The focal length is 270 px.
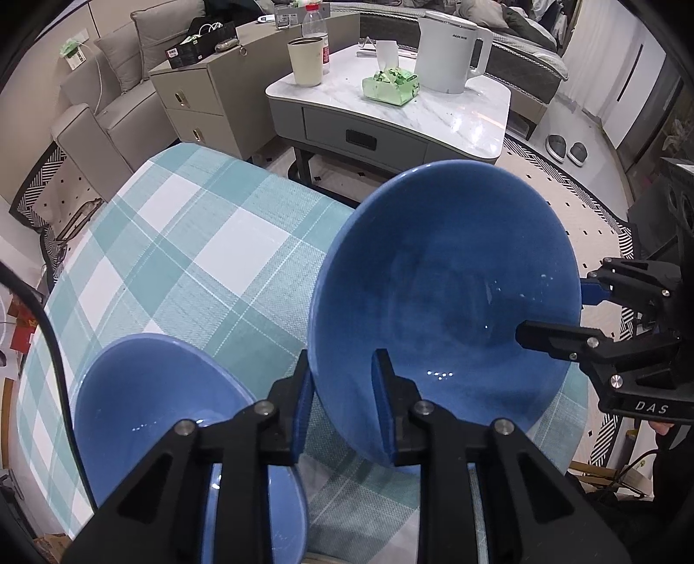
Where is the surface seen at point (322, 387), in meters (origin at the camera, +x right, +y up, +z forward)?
(-0.010, -0.041, 0.105)

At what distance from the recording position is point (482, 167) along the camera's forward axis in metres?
0.111

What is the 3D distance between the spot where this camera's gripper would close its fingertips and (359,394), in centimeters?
2.2

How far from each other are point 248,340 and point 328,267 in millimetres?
134

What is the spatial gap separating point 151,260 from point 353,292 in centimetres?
24.9

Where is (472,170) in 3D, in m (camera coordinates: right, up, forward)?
(0.065, 0.060, 0.115)

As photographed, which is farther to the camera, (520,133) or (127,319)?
(520,133)

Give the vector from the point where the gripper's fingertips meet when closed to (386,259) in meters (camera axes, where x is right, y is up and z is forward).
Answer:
(0.024, 0.052, 0.022)

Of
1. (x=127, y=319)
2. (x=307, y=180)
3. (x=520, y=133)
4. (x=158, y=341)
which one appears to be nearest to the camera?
(x=158, y=341)

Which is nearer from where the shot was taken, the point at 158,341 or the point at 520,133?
the point at 158,341

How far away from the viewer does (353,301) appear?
0.456ft

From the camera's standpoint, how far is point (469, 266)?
168 mm

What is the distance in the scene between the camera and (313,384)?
0.354 feet

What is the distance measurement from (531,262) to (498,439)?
0.127 meters

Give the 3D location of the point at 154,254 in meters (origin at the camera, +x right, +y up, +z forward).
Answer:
(-0.217, 0.039, 0.244)

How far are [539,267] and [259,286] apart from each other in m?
0.221

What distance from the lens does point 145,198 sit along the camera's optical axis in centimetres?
27.9

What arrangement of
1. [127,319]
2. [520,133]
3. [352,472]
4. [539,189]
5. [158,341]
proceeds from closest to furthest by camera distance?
[158,341] → [352,472] → [127,319] → [539,189] → [520,133]

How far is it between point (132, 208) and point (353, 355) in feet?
1.196

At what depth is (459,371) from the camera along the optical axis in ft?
0.557

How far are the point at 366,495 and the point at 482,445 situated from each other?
0.152 metres

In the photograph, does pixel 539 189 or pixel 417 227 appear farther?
pixel 539 189

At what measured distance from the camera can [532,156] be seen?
3.133 feet

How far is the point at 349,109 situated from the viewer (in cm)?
47.3

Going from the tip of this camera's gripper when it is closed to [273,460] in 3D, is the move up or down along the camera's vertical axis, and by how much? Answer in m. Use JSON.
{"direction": "down", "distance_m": 0.017}

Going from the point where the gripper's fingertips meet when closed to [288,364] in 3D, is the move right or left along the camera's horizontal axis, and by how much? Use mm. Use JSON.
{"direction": "left", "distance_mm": 45}

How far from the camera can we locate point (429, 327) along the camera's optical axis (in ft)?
0.579
